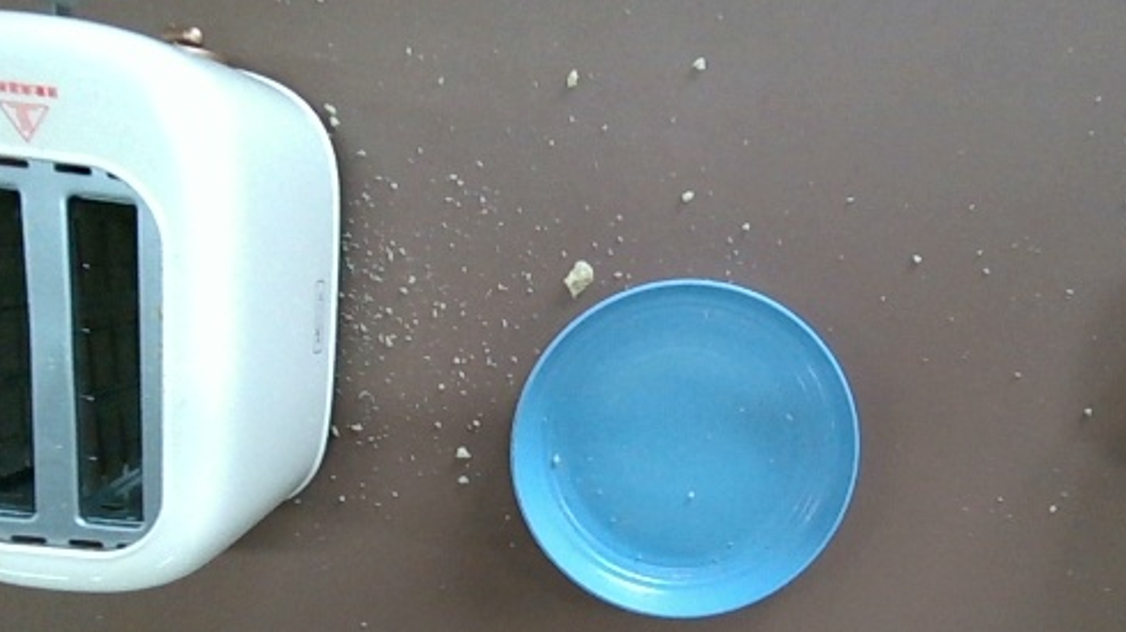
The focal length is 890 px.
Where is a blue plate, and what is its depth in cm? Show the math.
Pixel: (683, 426)
Endpoints: (563, 570), (807, 326)
Span in pixels = sqrt((807 - 563)^2 + (570 - 326)^2) = 345 px
Real span ≈ 19.6 cm
Depth = focal length * real span / span in pixels = 890 * 19.6 / 345 = 50.6 cm
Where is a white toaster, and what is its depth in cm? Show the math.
Pixel: (122, 198)
Endpoints: (122, 31), (122, 589)
Span in pixels = 589 - 31 = 558 px
Real span ≈ 21.3 cm
Depth = focal length * real span / span in pixels = 890 * 21.3 / 558 = 34.0 cm
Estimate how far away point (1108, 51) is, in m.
0.486
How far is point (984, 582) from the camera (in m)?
0.562
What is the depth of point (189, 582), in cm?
52.7
